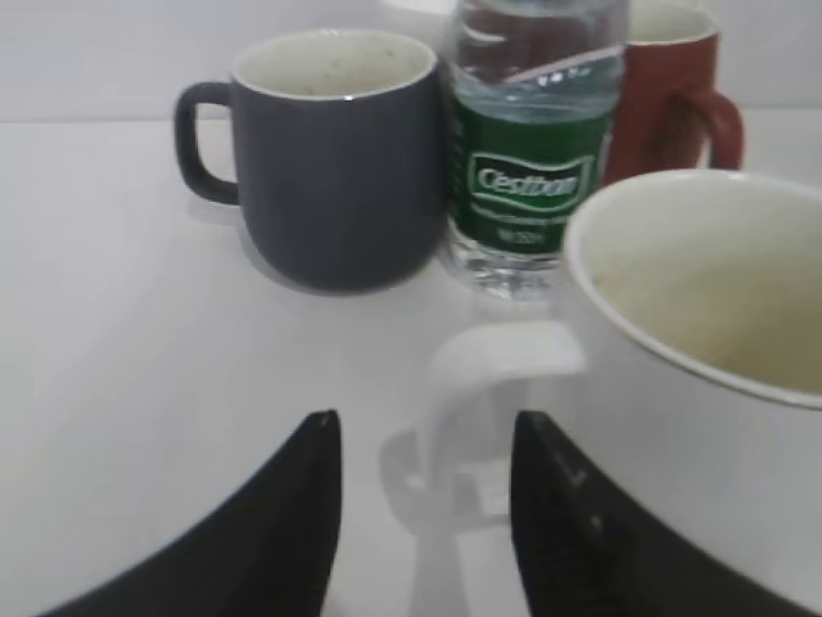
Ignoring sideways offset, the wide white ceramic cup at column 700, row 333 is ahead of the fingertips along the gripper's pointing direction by 7.1 cm.
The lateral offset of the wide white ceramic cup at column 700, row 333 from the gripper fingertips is 8.3 cm right.
